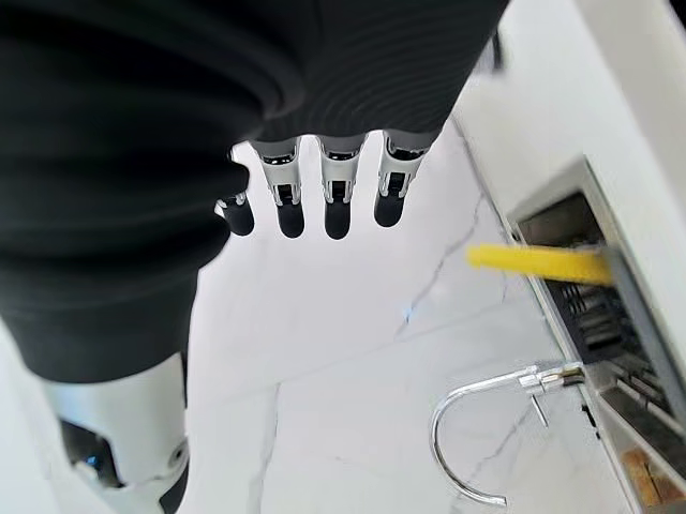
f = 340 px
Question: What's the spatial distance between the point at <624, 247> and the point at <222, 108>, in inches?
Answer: Approximately 12.1 inches.

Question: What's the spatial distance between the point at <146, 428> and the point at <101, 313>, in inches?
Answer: Approximately 1.2 inches.

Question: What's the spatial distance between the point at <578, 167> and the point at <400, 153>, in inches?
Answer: Approximately 8.9 inches.

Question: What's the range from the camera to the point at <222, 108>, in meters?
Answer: Approximately 0.056 meters.

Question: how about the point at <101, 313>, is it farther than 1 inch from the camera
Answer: Yes.

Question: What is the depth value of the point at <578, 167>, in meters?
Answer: Approximately 0.276 meters.

